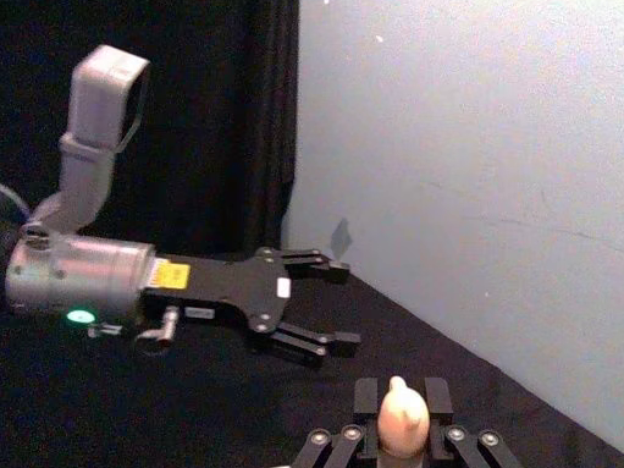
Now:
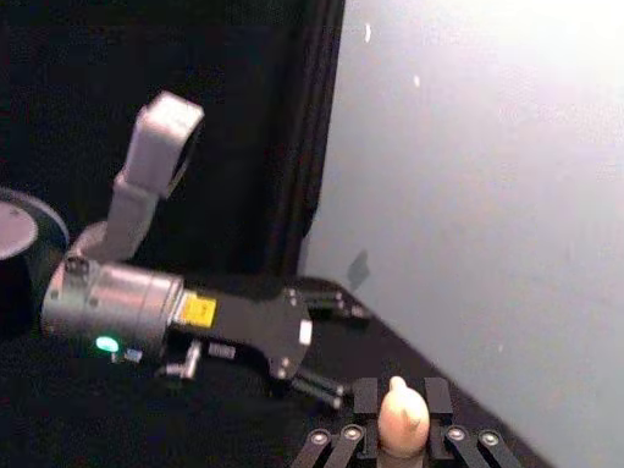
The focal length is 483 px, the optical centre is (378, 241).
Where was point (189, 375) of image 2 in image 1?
[167, 337]
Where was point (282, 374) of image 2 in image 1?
[263, 328]
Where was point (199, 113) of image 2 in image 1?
[144, 61]
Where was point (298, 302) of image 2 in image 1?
[274, 260]
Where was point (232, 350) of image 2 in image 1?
[210, 311]
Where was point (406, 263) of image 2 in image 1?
[386, 224]
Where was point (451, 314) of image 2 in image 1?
[434, 268]
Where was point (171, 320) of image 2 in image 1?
[144, 287]
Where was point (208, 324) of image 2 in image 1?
[182, 288]
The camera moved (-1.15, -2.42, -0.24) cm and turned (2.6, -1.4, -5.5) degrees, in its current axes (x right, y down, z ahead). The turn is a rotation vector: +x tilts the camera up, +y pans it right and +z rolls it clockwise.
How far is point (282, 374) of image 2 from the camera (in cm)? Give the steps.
Match in image 1: (263, 328)
Lens distortion: small
Corrected for the turn = (263, 328) rotated by (-2.6, 1.4, 5.5) degrees = (266, 339)
Shift in y = 339 − 374 = -35 px
Pixels from centre = 339 − 241 = 98 px
Depth = (focal length × move down − pixels from centre × move ahead) / shift = (483 × (-2.42) − 98 × (-0.24)) / (-35) = (-1168.86 − (-23.52)) / (-35) = -1145.34 / (-35) = 32.7 cm
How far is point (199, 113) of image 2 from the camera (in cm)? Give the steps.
Match in image 1: (144, 61)
Lens distortion: small
Corrected for the turn = (144, 61) rotated by (-2.6, 1.4, 5.5) degrees = (179, 67)
Shift in y = 67 − 113 = -46 px
Pixels from centre = 67 − 241 = -174 px
Depth = (focal length × move down − pixels from centre × move ahead) / shift = (483 × (-2.42) − (-174) × (-0.24)) / (-46) = (-1168.86 − 41.76) / (-46) = -1210.62 / (-46) = 26.3 cm
